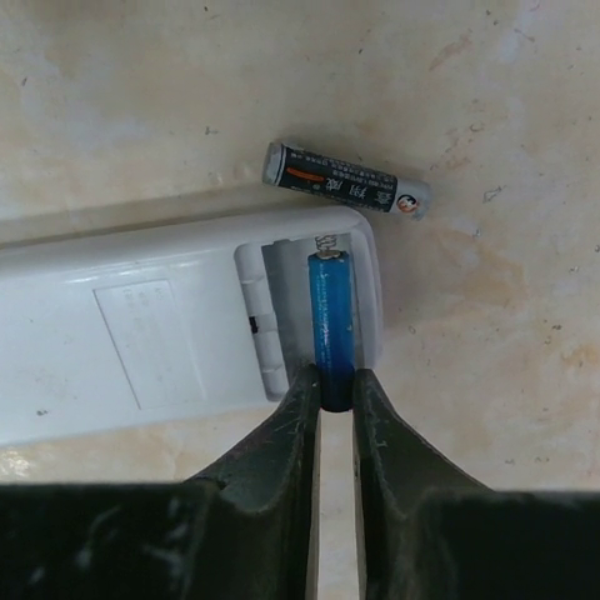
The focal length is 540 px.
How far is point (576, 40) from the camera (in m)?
0.13
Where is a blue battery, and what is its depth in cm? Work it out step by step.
Position in the image: (330, 263)
Opposite edges: (328, 250), (336, 411)
Size in the image = √((336 − 328)² + (411 − 250)²) = 161 px
Real size ≈ 3.9 cm
Distance = focal length × real size ÷ size in the image = 540 × 3.9 ÷ 161 = 13.1 cm
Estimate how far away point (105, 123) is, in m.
0.13
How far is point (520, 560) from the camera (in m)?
0.03
